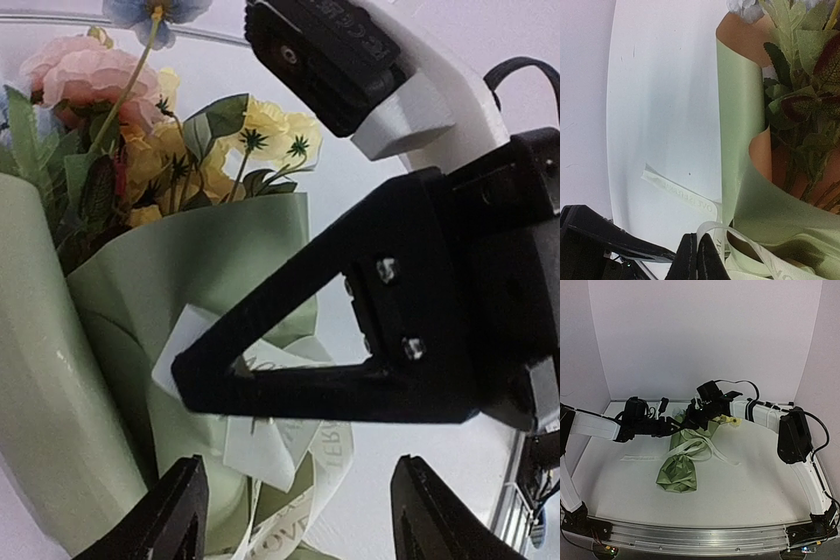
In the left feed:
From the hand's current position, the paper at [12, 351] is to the left.
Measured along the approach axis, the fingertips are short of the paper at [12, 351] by 2.4 cm.
